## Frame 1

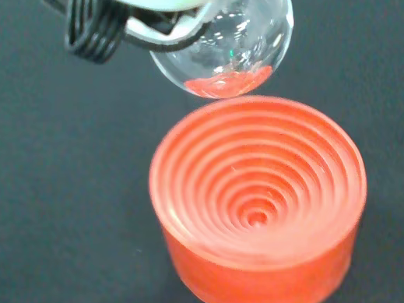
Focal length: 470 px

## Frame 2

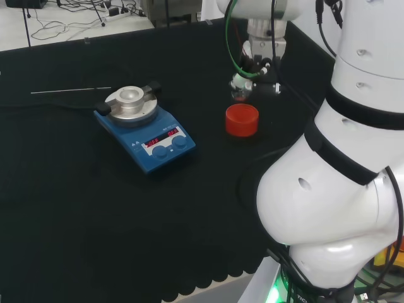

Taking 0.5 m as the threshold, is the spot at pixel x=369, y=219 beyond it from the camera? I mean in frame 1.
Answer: no
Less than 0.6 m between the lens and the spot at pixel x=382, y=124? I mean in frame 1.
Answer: yes
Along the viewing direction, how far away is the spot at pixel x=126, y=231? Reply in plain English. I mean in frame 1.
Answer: That's 0.27 m.
